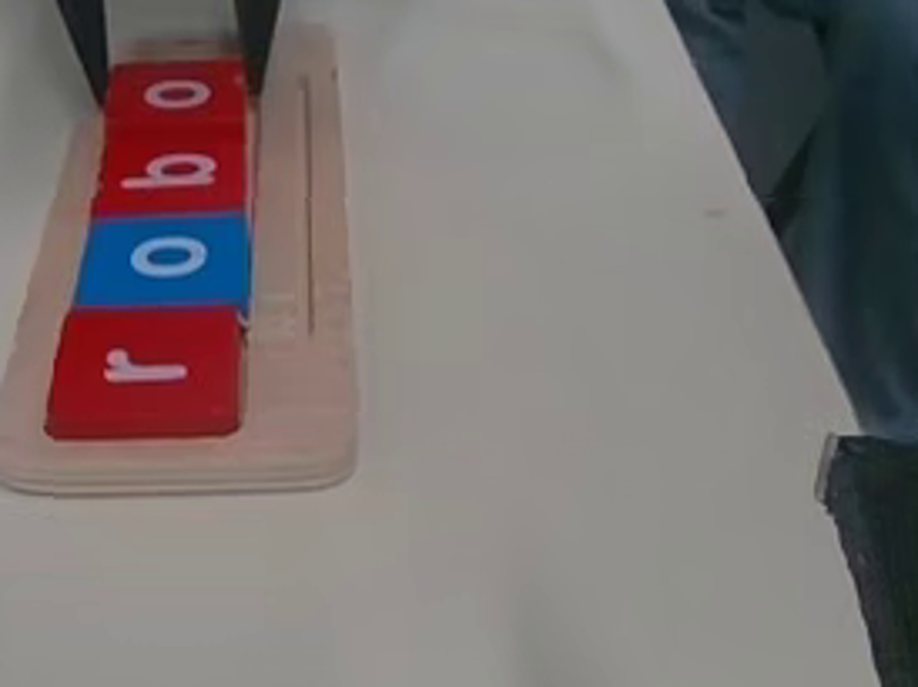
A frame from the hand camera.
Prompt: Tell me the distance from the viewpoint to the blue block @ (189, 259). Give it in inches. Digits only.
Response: 10.2

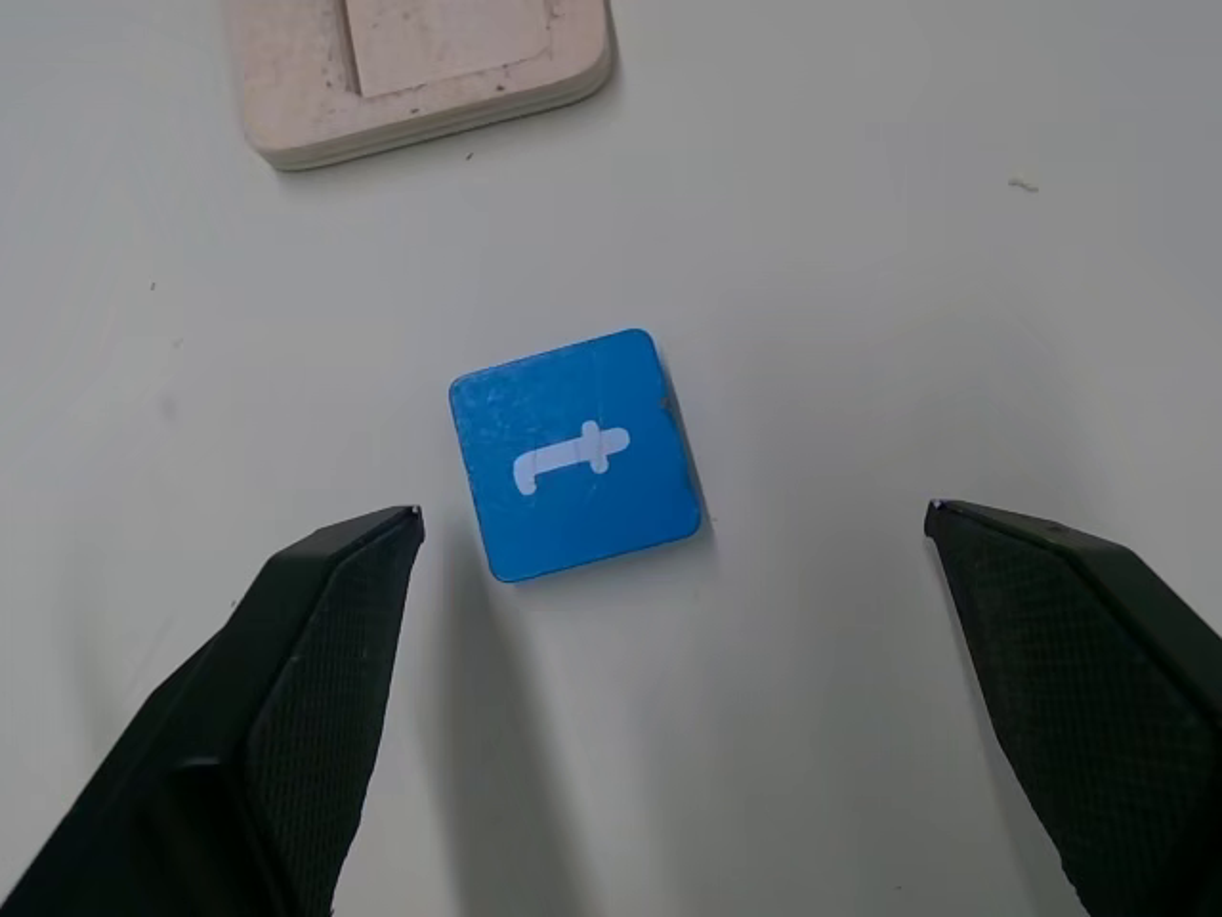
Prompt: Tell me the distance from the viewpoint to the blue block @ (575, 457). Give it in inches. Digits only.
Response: 4.4

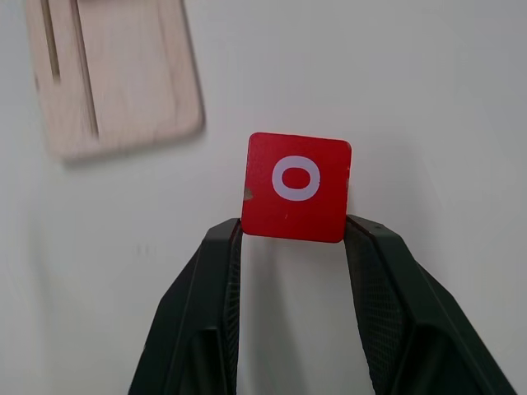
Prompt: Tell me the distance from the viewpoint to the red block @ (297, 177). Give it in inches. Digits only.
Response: 3.8

